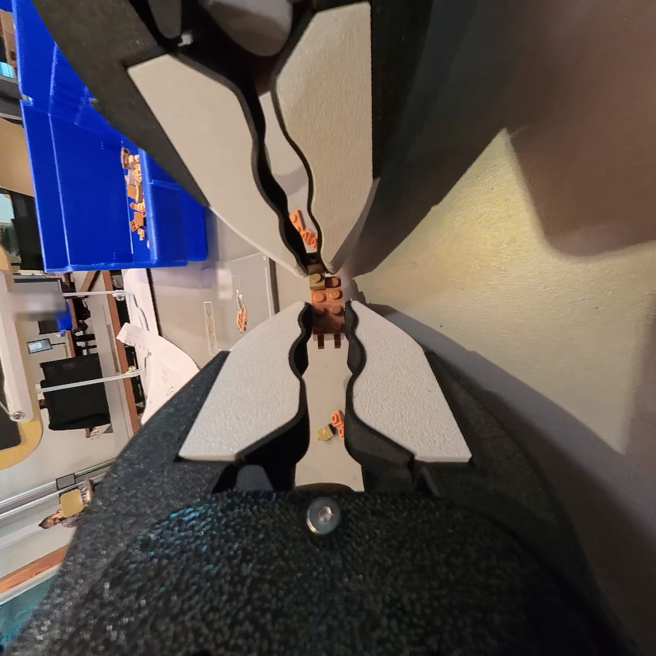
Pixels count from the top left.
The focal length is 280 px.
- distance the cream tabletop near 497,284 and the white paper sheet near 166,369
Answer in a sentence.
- The distance of the cream tabletop near 497,284 from the white paper sheet near 166,369 is about 42.1 cm.
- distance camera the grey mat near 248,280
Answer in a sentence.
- The z-distance from the camera to the grey mat near 248,280 is 21.9 cm.
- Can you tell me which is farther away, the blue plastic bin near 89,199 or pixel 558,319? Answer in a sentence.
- Measured from the camera, the farther of the blue plastic bin near 89,199 and pixel 558,319 is the blue plastic bin near 89,199.
